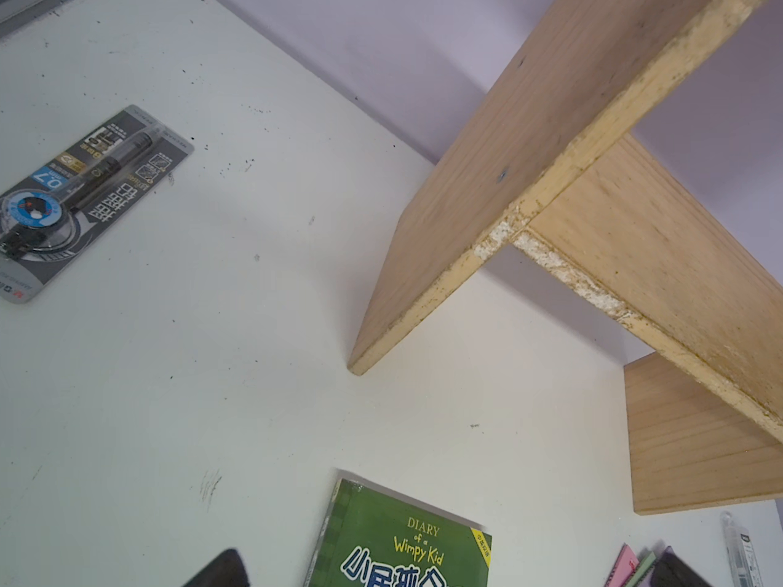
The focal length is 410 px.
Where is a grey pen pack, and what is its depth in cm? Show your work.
Pixel: (8, 249)
Endpoints: (35, 171), (87, 246)
Size in the image = √((87 − 35)² + (246 − 171)²) = 91 px
True size ≈ 6.3 cm
Depth = focal length × true size / size in the image = 410 × 6.3 / 91 = 28.4 cm
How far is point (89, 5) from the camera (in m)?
0.370
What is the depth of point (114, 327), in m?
0.283
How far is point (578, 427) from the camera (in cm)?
51.4
